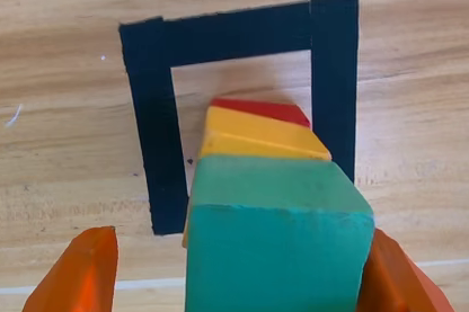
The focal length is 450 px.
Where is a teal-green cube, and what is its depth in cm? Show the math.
Location: (283, 228)
Edge pixels: (187, 251), (365, 259)
Apparent span = sqrt((365 - 187)^2 + (259 - 251)^2) = 178 px
Real span: about 4.3 cm
Distance = focal length * real span / apparent span = 450 * 4.3 / 178 = 10.9 cm
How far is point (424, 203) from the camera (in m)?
0.216
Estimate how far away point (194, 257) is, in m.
0.107
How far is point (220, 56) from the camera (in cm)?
19.6
